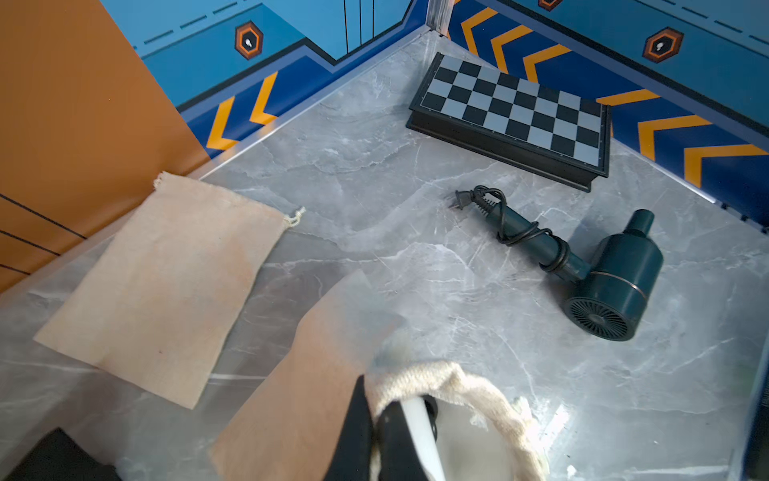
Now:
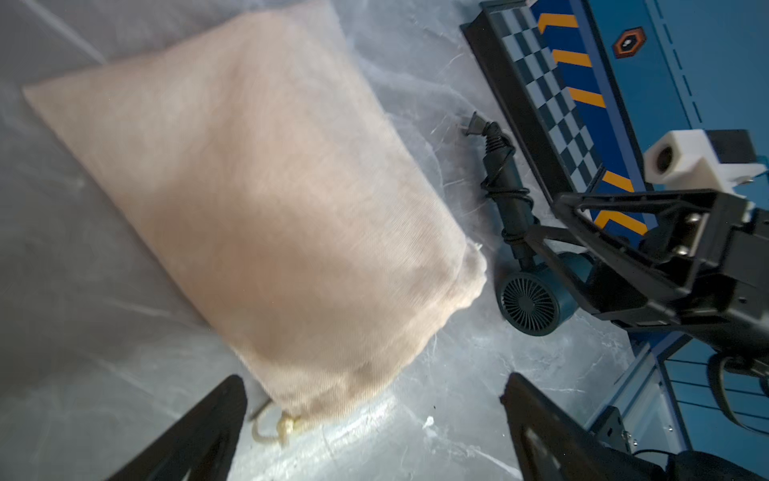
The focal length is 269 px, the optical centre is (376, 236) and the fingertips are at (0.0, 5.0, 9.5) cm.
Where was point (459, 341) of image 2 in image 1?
[558, 384]
